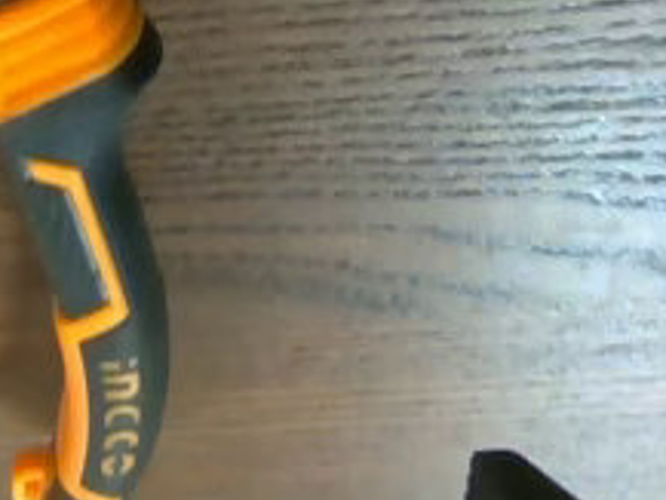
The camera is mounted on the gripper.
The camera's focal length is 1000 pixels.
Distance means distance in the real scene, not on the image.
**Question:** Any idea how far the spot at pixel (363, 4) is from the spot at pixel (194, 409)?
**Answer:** 8.3 cm.

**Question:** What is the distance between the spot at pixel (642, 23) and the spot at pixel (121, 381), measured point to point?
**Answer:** 8.4 cm.

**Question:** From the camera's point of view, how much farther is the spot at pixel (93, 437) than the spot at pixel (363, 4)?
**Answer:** 2.1 cm.

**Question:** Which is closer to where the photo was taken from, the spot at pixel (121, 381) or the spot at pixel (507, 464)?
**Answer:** The spot at pixel (507, 464).

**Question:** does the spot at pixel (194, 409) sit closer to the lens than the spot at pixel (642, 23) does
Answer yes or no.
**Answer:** No.

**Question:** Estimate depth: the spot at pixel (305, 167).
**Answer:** 14.2 cm.

